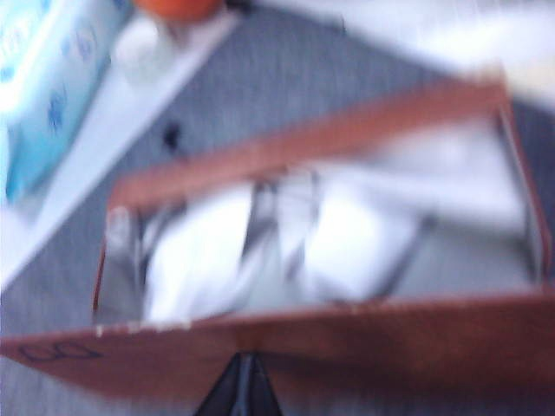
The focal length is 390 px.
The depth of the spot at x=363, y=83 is eighteen centimetres.
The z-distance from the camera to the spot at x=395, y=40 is twenty-three centimetres.
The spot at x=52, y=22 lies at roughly thirty centimetres from the camera.
